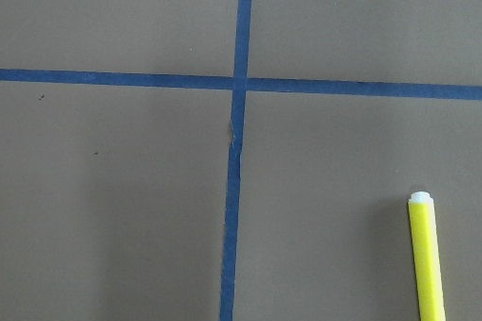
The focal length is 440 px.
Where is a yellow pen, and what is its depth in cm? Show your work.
Location: (428, 270)
Opposite edges: (414, 272), (440, 270)
Apparent span = √((440 - 414)² + (272 - 270)²) = 26 px
Physical span ≈ 1.7 cm
Depth = focal length × physical span / apparent span = 440 × 1.7 / 26 = 28.8 cm
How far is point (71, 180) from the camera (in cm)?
35.4
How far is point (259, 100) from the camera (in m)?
0.34
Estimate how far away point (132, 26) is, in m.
0.35
